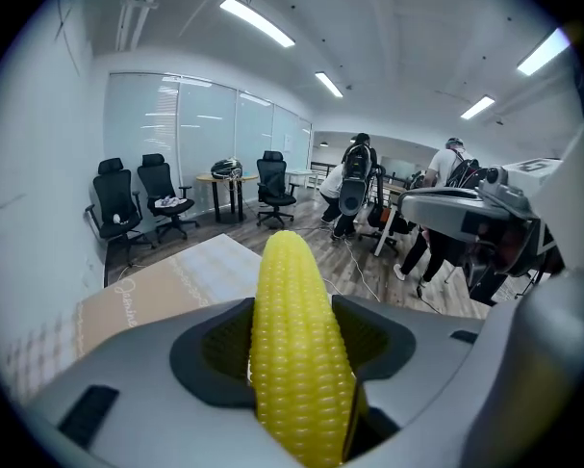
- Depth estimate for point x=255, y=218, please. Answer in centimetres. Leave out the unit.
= 238.6
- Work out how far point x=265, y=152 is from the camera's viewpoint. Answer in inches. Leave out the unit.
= 79.7
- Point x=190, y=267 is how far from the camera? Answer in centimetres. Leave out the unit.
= 35.5
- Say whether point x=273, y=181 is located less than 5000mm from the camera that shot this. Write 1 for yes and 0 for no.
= 1
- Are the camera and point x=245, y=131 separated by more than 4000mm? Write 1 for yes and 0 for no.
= 0
